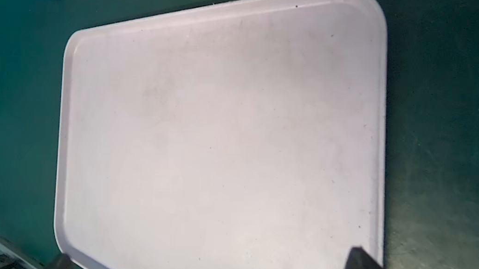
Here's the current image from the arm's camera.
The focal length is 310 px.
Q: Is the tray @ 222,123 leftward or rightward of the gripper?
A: It's right for the tray @ 222,123.
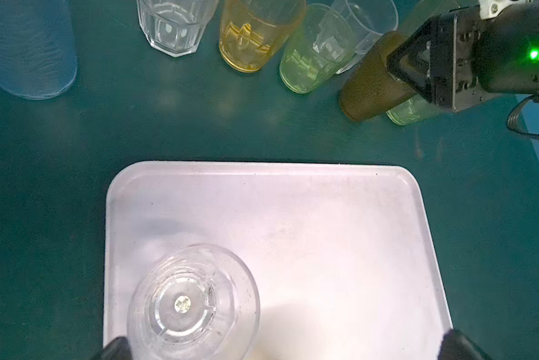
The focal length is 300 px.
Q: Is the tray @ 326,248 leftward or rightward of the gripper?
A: It's right for the tray @ 326,248.
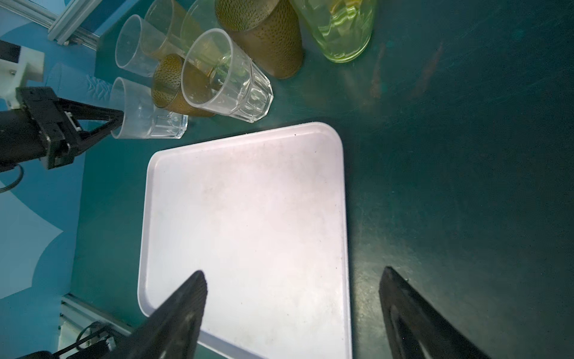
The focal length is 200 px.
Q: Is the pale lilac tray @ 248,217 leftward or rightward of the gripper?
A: It's left for the pale lilac tray @ 248,217.
